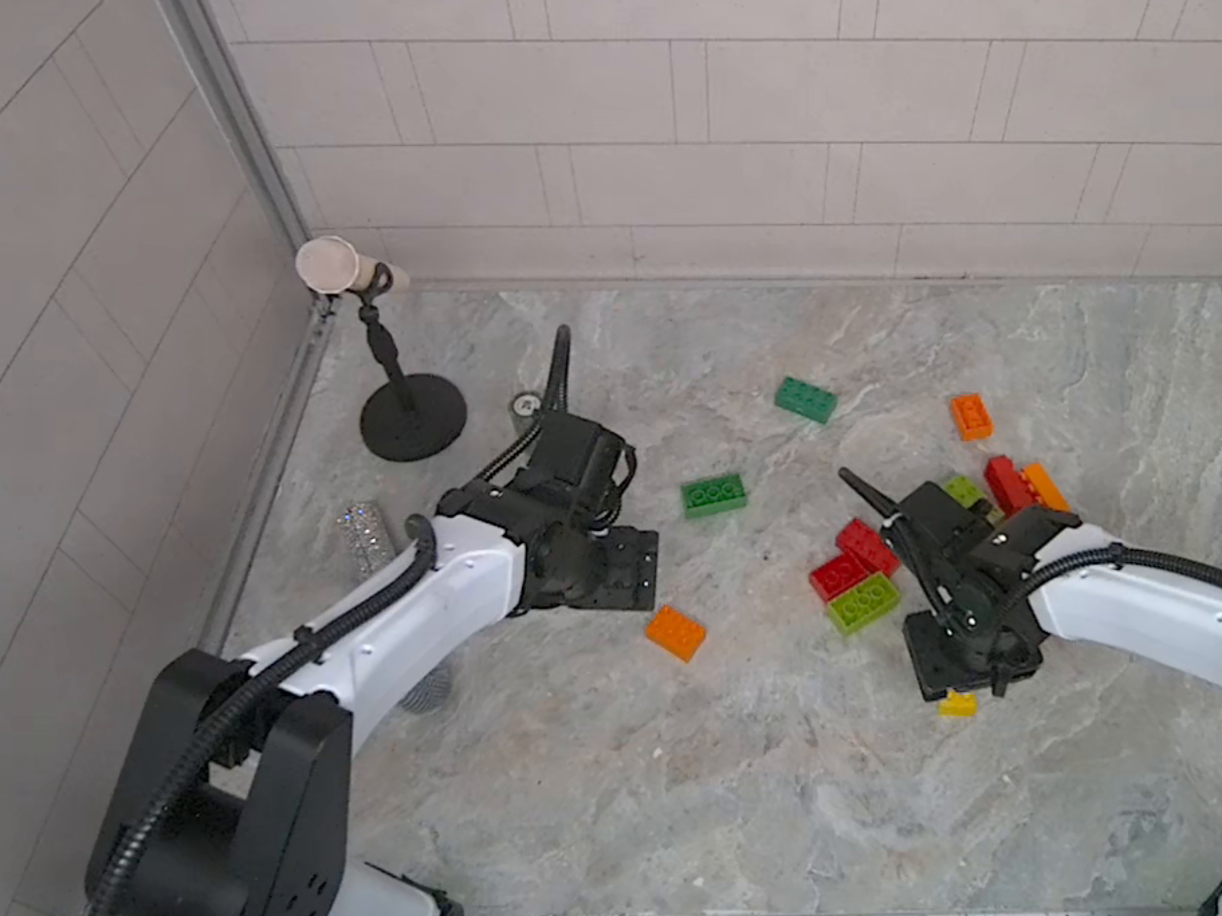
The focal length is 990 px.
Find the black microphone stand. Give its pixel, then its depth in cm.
(407, 419), 105.7 cm
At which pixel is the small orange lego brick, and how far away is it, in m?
(973, 421), 1.058 m
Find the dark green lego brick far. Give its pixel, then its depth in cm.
(797, 396), 108.2 cm
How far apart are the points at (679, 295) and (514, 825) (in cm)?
61.2
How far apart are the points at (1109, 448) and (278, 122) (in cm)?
96.5
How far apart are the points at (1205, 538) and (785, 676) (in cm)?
44.7
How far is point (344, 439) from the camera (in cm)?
105.8
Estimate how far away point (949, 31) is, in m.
1.00
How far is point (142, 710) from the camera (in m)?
0.44
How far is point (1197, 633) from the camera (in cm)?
53.7
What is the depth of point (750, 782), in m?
0.84
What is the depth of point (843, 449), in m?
1.06
